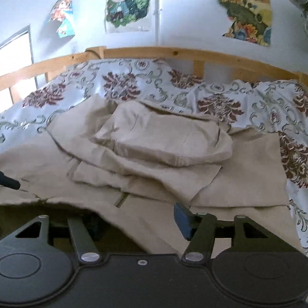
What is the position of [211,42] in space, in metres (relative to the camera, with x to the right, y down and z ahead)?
(0.275, -0.524, 0.682)

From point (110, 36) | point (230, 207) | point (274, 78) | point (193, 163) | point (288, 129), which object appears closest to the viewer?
point (230, 207)

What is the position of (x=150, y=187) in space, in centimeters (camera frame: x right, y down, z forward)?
(-0.5, 5.4, 28.2)

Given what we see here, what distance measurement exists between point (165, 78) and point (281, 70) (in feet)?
1.792

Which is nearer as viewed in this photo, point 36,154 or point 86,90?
point 36,154

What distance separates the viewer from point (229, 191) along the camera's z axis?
26.2cm

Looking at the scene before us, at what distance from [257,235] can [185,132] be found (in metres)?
0.294

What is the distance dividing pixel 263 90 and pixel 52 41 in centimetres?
124.6

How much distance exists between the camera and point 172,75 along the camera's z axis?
0.733 meters

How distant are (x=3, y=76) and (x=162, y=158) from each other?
0.594 metres

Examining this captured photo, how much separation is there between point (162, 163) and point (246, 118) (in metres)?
0.360

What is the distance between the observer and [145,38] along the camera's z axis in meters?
0.759

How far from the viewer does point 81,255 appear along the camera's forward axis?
0.169 ft

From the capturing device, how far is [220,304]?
0.032 meters

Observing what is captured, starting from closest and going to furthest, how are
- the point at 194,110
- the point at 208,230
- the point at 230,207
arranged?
the point at 208,230 < the point at 230,207 < the point at 194,110

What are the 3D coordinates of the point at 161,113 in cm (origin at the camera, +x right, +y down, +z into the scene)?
(1.9, -9.6, 41.7)

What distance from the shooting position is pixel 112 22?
739 millimetres

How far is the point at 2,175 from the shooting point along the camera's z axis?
18.7 cm

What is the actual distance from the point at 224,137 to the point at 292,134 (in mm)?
254

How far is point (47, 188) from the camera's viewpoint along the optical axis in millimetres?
276

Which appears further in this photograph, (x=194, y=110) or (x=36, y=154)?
(x=194, y=110)

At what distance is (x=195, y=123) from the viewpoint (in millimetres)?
366

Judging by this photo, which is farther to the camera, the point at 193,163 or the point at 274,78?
the point at 274,78
